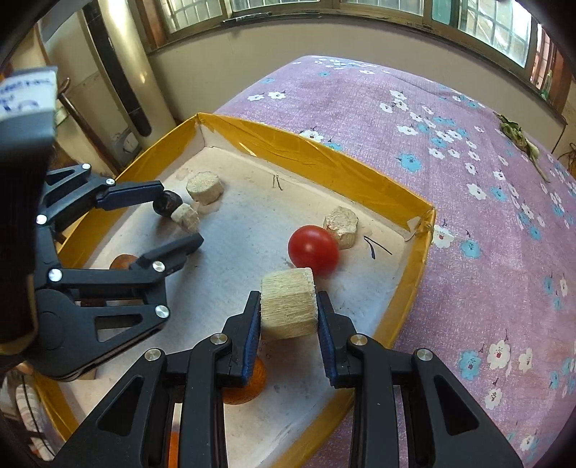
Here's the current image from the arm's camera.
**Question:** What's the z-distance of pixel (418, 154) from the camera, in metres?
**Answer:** Somewhere near 0.192 metres.

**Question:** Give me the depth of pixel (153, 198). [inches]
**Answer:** 6.0 inches or so.

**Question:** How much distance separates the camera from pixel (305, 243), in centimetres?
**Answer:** 12.6 centimetres from the camera.

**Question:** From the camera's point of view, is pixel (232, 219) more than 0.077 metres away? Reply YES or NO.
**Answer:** YES

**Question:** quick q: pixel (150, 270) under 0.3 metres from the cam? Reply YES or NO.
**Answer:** YES

